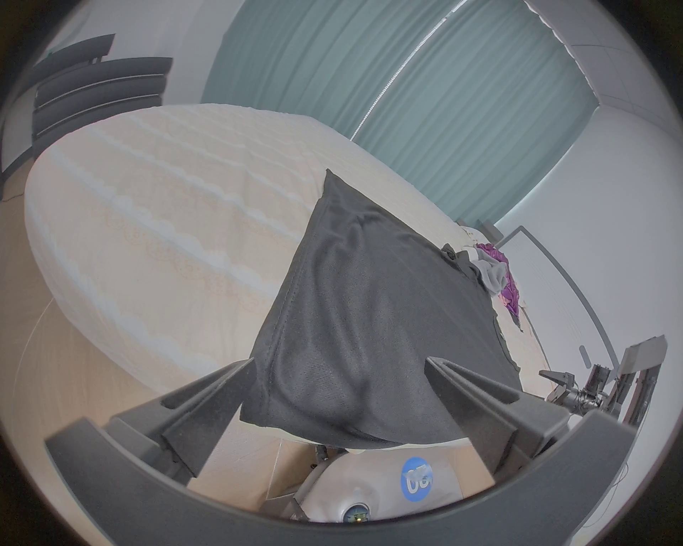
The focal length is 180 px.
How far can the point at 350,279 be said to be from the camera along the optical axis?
0.628 ft

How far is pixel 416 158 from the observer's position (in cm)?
139.2

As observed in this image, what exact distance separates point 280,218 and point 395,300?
0.166m

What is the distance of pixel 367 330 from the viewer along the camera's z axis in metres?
0.165

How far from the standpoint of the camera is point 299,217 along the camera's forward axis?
0.224m

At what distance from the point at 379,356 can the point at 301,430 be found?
8.8cm

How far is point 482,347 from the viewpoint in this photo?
28.4 centimetres

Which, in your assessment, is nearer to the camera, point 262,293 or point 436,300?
point 262,293

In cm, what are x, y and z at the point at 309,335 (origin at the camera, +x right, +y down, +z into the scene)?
(-2.4, 4.7, 13.3)

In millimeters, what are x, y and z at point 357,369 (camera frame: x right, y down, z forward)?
(13, 76, 135)

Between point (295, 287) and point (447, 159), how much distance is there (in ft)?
6.005

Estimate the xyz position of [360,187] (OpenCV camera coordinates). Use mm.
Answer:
(46, -210, 430)

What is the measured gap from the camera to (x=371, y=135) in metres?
1.337

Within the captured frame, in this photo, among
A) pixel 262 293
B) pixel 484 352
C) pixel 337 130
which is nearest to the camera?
pixel 262 293

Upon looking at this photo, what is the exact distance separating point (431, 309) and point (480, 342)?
6.28 inches

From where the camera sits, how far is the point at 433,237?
544 millimetres

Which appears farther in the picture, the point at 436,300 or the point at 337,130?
the point at 337,130

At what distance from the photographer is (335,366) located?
128mm

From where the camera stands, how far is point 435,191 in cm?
155.8

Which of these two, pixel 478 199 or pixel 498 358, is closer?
pixel 498 358

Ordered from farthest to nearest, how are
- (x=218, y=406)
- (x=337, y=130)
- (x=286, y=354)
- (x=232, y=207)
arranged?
(x=337, y=130)
(x=232, y=207)
(x=286, y=354)
(x=218, y=406)

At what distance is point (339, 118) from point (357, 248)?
5.406 ft

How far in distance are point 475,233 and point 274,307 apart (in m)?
1.702
